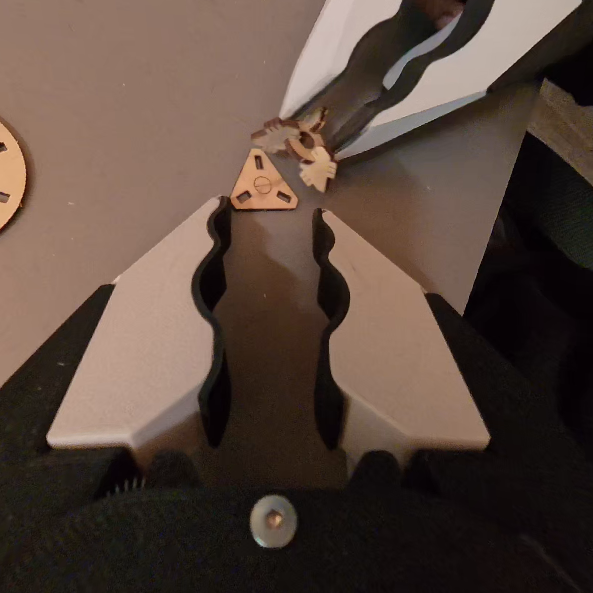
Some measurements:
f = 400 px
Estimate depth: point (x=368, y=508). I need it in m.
0.056 meters
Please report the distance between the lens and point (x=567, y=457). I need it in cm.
6.7 centimeters
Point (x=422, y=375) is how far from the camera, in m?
0.077 meters
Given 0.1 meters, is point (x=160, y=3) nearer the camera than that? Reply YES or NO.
NO
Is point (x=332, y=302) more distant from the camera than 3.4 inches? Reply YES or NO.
YES
